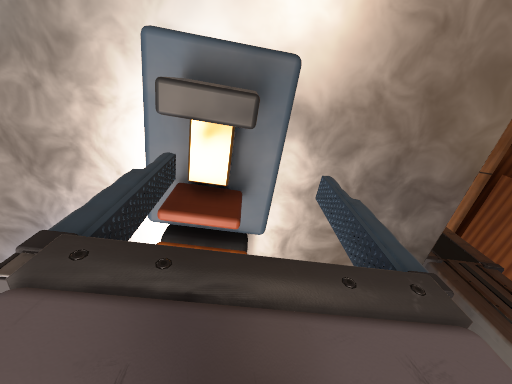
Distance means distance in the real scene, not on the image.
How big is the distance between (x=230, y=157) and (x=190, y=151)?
46 mm

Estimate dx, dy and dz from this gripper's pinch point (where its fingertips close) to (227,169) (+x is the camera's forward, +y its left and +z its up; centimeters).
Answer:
(6.8, 2.8, 1.3)

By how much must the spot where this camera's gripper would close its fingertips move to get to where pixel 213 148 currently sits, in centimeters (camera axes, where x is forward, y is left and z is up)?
(5.6, 4.2, 3.6)

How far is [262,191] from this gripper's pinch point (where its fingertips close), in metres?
0.118

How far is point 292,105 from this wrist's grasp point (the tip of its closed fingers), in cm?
12.8

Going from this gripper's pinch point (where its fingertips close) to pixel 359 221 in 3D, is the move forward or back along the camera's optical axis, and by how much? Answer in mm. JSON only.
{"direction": "back", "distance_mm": 69}

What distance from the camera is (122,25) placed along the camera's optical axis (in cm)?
26.4

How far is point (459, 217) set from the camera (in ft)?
4.600

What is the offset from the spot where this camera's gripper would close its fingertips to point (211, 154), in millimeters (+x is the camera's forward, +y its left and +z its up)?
(59, 45, 30)

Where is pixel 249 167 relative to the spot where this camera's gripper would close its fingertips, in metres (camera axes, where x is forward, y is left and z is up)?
(0.101, 0.003, 0.019)

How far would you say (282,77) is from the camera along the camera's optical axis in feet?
0.864

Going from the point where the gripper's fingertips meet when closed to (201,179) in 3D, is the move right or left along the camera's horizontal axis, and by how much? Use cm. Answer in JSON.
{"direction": "left", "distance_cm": 6.0}

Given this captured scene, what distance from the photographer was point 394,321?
6.4 cm

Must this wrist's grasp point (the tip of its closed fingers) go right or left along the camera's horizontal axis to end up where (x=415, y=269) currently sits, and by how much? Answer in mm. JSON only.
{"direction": "right", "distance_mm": 78}

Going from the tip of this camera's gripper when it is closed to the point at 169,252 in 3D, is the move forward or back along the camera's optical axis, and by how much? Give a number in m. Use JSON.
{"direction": "back", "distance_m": 0.134}

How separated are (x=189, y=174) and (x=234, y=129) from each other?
0.252 ft

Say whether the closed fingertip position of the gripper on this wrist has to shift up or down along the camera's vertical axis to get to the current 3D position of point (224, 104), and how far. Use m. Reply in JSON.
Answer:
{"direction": "up", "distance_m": 0.062}

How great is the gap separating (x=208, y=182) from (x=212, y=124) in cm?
7.0

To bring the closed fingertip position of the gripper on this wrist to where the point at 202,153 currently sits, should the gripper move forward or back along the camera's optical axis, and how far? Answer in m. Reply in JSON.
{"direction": "forward", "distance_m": 0.059}

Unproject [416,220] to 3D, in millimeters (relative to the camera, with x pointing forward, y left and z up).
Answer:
(387, -269, -48)
